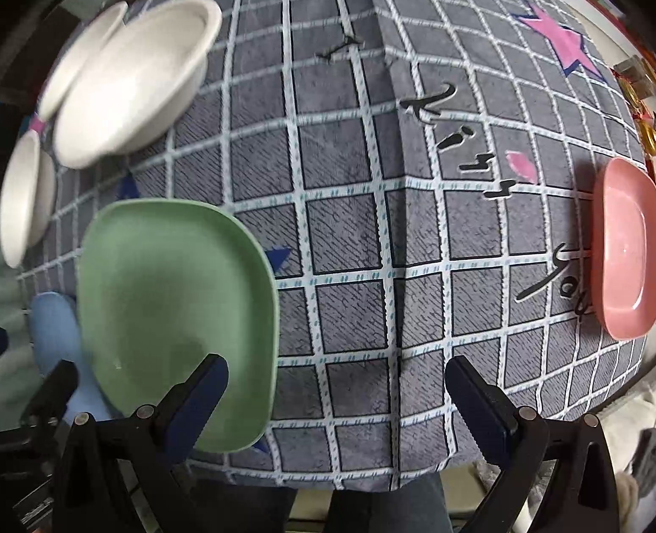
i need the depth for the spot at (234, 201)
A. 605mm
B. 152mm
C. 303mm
B.
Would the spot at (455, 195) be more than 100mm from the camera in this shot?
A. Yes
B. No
A.
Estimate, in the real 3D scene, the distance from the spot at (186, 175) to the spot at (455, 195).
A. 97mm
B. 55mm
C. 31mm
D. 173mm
D.
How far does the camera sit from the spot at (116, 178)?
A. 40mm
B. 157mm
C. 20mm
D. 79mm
B.
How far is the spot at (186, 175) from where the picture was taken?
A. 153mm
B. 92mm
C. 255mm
A.
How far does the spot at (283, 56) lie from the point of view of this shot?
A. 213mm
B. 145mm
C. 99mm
B.
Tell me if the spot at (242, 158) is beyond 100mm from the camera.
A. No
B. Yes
B.
